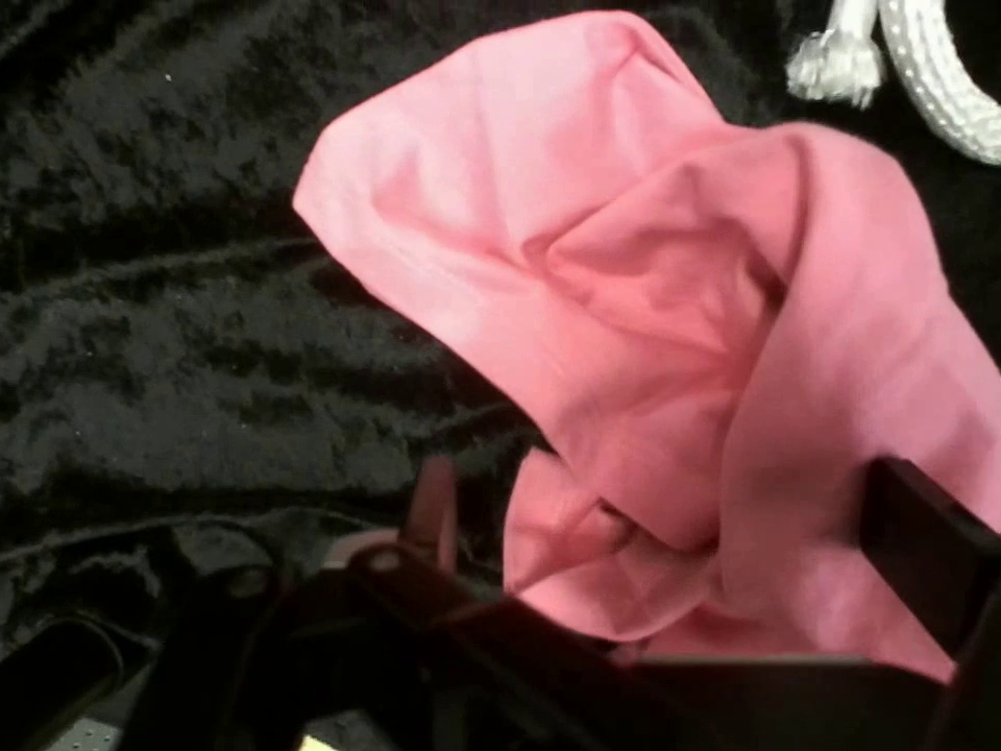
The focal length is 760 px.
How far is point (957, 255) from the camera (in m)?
0.212
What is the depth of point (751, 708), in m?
0.087
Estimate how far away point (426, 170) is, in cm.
21.4
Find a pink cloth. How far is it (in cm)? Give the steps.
Position in the image: (666, 262)
Opposite edges: (524, 463), (930, 236)
Size in the image = sqrt((930 - 524)^2 + (463 - 236)^2) = 465 px
Real size: about 11.8 cm
Depth = focal length * real size / size in the image = 760 * 11.8 / 465 = 19.3 cm
